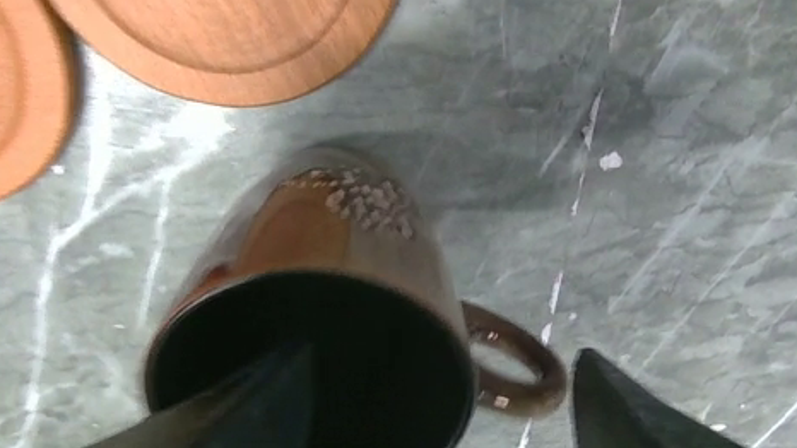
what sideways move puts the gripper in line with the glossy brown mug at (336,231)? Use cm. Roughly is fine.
The TCP must translate sideways to align with the glossy brown mug at (336,231), by 2 centimeters left.

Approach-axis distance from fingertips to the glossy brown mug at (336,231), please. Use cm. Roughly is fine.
Looking down the gripper's axis, the fingertips are behind the glossy brown mug at (336,231) by 1 centimeter.

